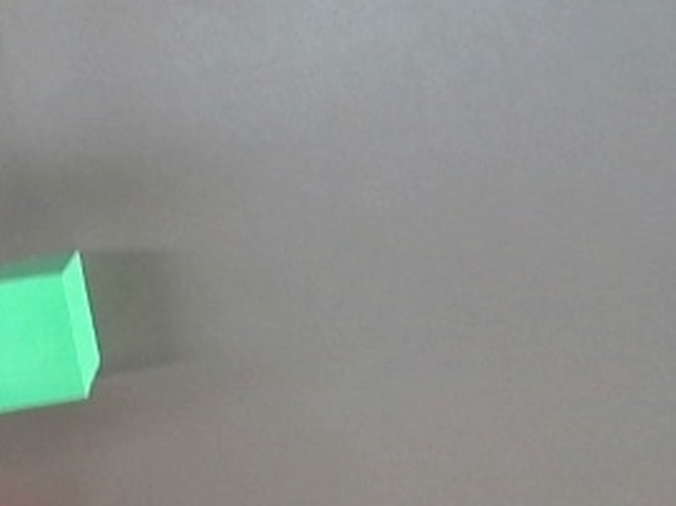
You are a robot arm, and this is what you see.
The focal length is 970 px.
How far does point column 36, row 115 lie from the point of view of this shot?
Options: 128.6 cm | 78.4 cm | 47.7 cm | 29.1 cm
47.7 cm
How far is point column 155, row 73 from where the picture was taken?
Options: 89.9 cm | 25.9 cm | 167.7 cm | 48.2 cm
48.2 cm
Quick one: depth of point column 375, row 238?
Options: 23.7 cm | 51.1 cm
51.1 cm
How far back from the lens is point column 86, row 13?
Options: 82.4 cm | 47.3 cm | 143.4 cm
47.3 cm
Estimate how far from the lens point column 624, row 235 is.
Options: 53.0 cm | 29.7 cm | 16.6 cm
53.0 cm
